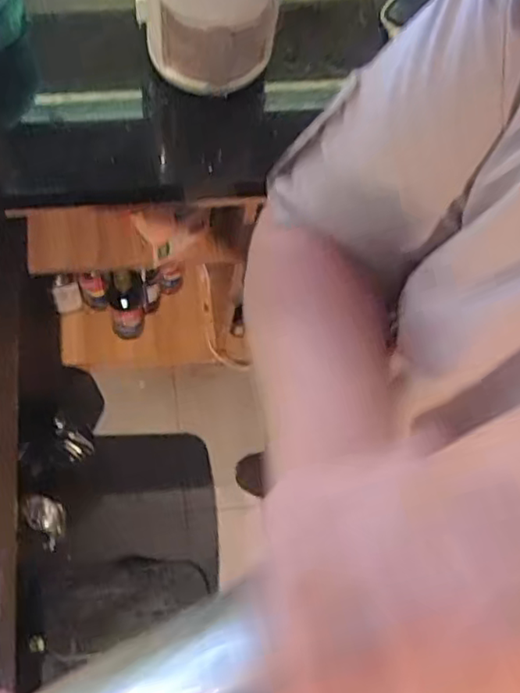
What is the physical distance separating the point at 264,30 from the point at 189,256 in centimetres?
38.1

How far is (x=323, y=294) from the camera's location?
0.365 meters

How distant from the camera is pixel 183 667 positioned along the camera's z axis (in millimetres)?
169

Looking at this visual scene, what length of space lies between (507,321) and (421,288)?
2.38 inches

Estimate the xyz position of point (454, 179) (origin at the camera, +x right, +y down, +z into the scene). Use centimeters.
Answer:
(8.9, -7.7, 31.5)

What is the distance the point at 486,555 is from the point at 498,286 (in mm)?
119

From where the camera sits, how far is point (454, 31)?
0.291 m

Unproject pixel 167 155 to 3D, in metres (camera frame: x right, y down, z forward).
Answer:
(-0.160, -0.308, 1.039)

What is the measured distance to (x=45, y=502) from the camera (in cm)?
104.4

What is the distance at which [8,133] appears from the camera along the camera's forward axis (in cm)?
88.2

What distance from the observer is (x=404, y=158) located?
1.045ft

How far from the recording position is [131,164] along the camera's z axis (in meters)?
1.020

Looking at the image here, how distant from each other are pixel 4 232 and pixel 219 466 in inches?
30.00

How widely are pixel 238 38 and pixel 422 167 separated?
59.4 centimetres

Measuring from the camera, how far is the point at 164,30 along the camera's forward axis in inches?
31.49

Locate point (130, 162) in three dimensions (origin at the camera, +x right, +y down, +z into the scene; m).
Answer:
(-0.218, -0.293, 1.019)

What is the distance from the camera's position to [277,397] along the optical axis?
366 millimetres

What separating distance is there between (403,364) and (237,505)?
122.4 cm
